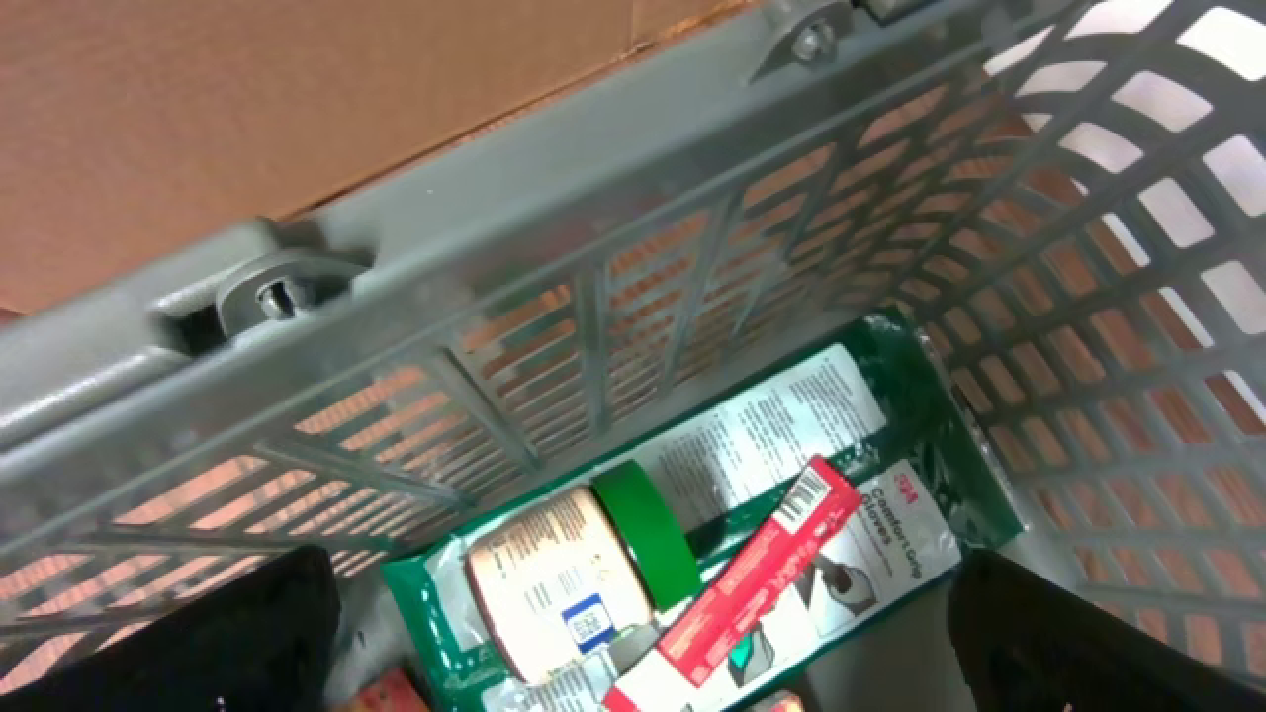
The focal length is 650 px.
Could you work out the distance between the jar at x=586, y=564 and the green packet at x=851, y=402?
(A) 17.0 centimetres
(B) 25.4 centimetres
A

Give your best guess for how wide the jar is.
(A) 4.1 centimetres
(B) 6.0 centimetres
B

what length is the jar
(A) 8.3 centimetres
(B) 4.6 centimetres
A

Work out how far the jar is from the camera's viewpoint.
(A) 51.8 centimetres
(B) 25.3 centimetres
B

